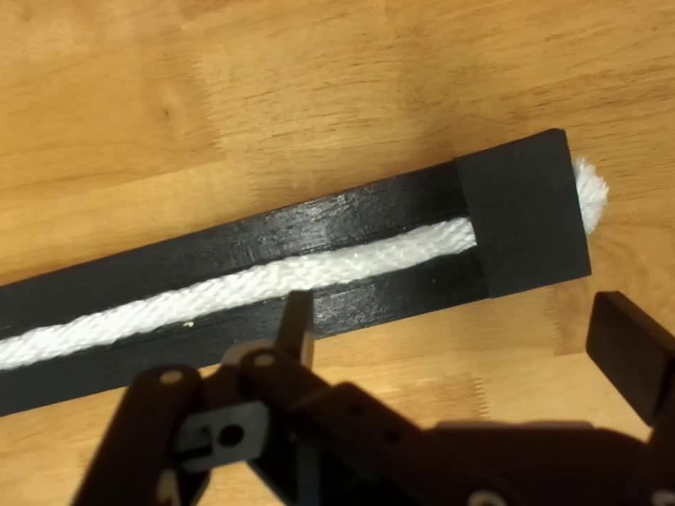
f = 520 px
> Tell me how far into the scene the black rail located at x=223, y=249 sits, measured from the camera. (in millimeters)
255 mm
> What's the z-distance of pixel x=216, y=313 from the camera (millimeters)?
262 mm
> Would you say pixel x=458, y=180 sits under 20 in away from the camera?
Yes
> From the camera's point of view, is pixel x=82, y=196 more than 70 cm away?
No
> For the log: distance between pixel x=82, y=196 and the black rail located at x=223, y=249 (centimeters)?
11.9 cm
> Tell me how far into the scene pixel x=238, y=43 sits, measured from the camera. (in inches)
11.3 in
